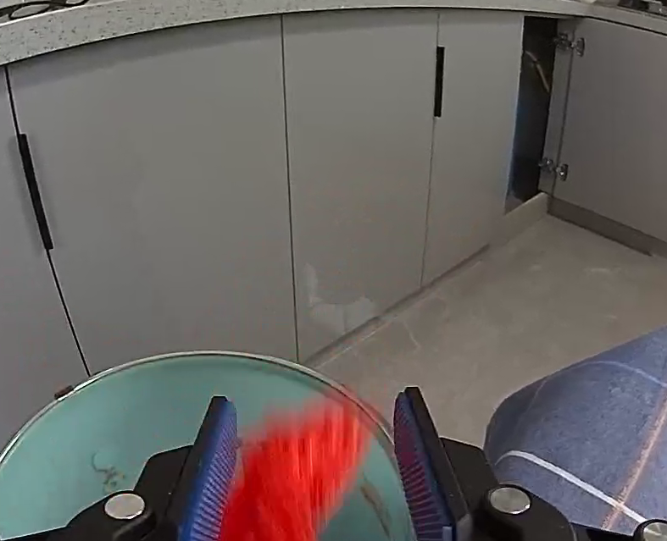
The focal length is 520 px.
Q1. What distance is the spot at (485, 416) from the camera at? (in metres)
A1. approx. 1.046 metres

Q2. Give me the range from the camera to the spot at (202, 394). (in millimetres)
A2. approx. 315 millimetres

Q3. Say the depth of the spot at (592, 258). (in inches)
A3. approx. 61.9 inches

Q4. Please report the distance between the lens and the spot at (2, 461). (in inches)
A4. approx. 8.7 inches

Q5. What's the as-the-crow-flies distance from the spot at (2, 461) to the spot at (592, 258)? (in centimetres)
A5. approx. 170.1 centimetres

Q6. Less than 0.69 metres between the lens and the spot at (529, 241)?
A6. nope

